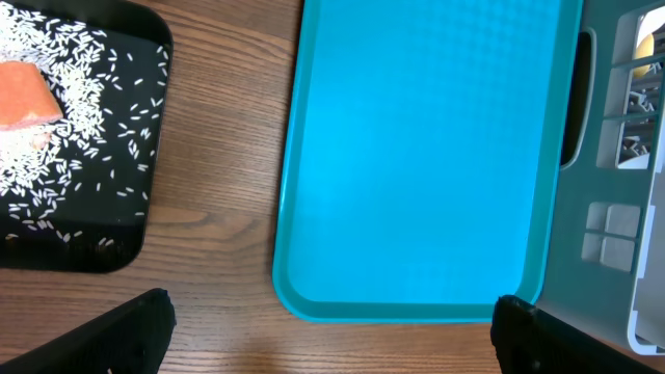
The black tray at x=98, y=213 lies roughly 9.7 inches from the fingertips.
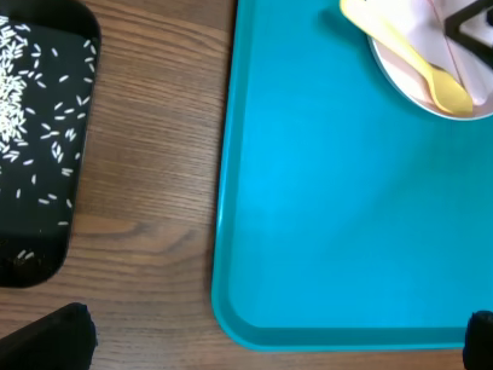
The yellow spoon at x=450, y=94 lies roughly 12.8 inches from the fingertips.
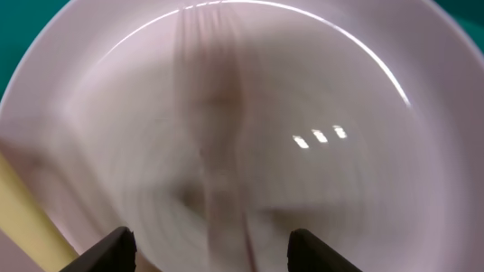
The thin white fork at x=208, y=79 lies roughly 2.4 inches from the fingertips.
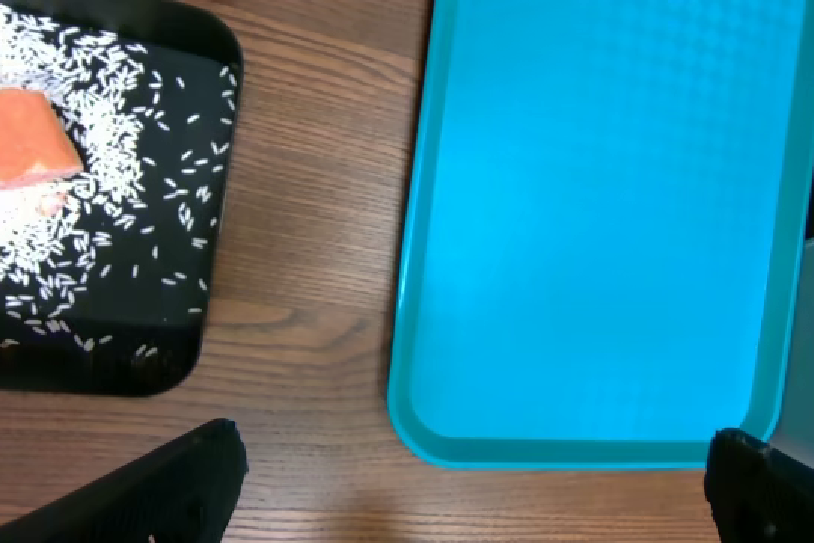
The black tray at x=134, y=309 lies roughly 9.7 inches from the fingertips.
